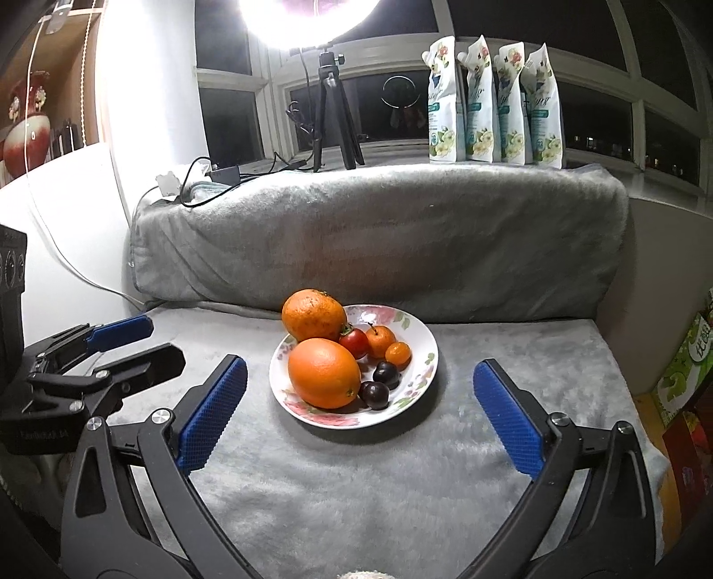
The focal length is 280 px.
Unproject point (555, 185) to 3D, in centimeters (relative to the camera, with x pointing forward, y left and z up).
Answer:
(23.4, -22.1, 10.8)

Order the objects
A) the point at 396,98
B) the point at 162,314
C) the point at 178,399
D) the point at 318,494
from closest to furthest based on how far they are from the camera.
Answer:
the point at 318,494
the point at 178,399
the point at 162,314
the point at 396,98

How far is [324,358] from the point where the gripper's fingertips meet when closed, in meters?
0.117

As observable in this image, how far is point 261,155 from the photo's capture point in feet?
3.320

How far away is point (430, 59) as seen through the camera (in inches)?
14.09

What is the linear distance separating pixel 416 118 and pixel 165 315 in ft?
5.399

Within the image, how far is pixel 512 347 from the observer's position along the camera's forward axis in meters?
0.285

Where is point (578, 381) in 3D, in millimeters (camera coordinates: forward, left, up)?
(213, -241, -110)

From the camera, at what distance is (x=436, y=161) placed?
43.2 centimetres

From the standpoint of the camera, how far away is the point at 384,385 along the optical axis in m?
0.237

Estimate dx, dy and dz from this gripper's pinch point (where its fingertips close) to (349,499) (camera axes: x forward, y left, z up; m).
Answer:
(0.040, 0.008, -0.139)

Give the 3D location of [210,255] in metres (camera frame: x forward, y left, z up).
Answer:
(0.382, 0.229, 0.040)

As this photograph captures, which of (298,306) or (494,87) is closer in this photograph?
(298,306)

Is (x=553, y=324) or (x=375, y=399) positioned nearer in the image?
(x=375, y=399)

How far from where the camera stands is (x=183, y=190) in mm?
380

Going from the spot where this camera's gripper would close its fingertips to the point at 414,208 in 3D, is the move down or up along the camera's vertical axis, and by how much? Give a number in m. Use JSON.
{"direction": "up", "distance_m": 0.115}

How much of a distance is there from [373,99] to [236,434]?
1802 mm

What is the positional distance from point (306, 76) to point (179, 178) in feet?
2.604

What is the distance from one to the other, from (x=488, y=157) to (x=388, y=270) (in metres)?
0.273

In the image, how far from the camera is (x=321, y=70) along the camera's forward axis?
33.8 cm

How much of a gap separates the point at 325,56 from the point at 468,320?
0.453 m

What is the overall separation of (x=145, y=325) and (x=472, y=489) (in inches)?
11.35

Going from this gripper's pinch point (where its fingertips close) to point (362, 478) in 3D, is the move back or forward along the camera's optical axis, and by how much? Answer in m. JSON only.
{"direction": "forward", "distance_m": 0.057}

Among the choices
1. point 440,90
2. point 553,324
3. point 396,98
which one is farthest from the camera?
point 396,98

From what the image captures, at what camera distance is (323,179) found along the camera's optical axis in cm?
31.0

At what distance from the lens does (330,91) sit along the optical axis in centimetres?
34.5
